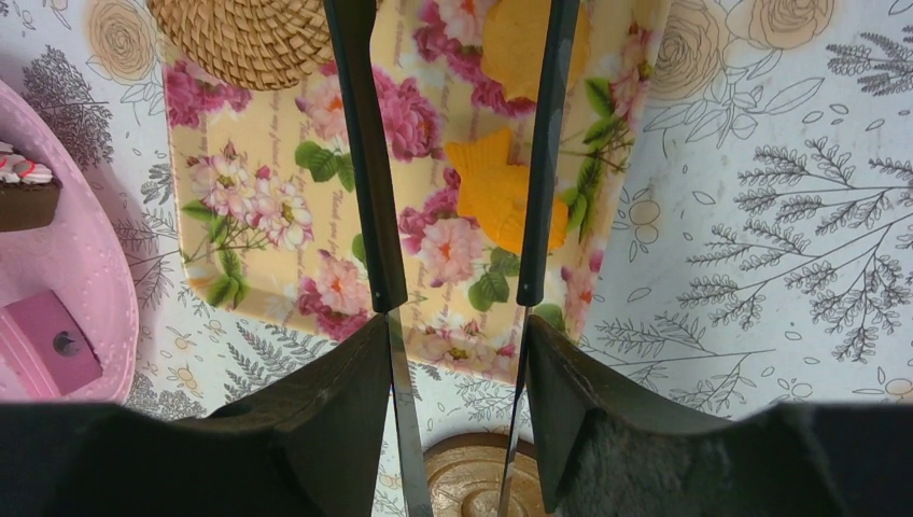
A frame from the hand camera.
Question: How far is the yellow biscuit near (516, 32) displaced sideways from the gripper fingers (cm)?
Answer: Just about 2.2 centimetres to the right.

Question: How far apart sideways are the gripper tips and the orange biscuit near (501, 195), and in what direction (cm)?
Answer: About 1.7 centimetres to the right.

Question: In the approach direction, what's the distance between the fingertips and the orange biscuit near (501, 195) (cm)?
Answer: About 6.5 centimetres.

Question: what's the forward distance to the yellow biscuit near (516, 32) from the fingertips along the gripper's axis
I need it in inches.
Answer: Close to 3.8 inches.

